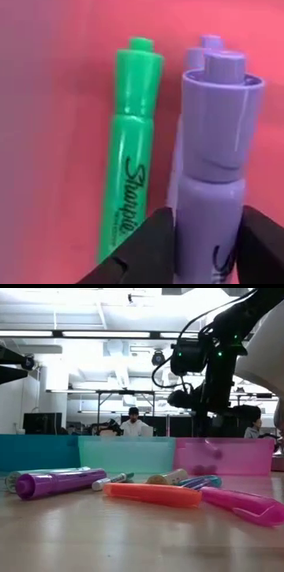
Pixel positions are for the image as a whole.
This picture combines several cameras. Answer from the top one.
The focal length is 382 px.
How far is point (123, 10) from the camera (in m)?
0.153
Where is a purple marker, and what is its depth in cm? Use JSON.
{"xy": [207, 168], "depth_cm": 8.9}
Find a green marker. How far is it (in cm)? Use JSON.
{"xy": [129, 168], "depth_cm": 14.5}
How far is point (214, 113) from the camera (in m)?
0.085
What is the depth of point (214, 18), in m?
0.150
